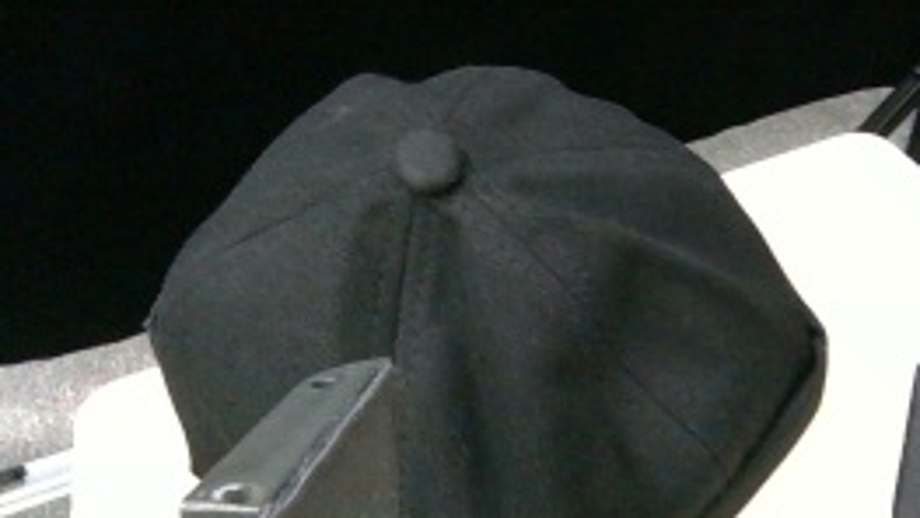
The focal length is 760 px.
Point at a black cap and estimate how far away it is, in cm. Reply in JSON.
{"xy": [466, 229], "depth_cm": 17.7}
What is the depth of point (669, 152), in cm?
20.8
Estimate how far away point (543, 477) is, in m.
0.184
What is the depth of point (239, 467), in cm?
7.2
